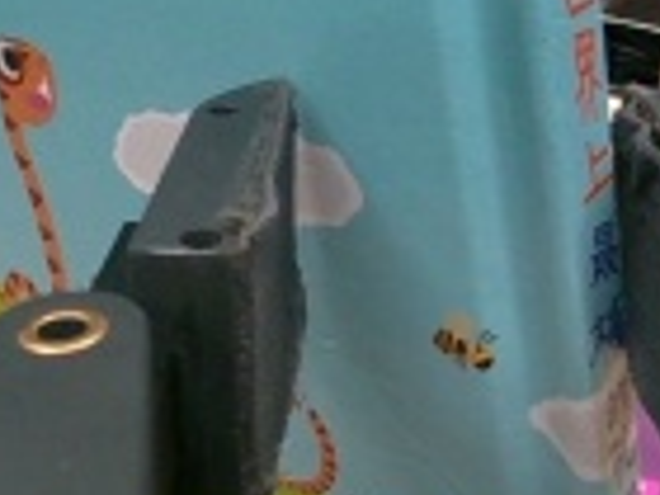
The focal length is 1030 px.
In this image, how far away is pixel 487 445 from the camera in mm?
103

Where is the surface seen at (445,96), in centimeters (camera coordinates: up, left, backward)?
(1.3, -1.0, -8.7)

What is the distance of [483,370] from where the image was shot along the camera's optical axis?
98 millimetres

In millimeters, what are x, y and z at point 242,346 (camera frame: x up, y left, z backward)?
(-7, 6, -75)

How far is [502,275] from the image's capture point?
0.304 feet

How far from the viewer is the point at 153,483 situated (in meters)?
0.060

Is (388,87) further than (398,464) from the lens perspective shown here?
No

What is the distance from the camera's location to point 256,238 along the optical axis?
7.5 centimetres

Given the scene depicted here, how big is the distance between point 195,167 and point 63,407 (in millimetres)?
26

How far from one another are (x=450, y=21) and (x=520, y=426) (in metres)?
0.040

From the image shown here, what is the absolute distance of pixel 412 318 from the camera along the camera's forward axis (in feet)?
0.333

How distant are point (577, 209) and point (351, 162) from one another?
0.022 meters

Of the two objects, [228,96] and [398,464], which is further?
[398,464]

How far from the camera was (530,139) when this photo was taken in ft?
0.283

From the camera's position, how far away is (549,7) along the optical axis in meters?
0.082

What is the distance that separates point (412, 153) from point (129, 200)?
0.190 ft

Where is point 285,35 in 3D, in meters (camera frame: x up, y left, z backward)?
(0.020, 0.004, -0.095)

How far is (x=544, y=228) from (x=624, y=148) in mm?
13

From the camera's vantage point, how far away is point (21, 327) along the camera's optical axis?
7.1 cm
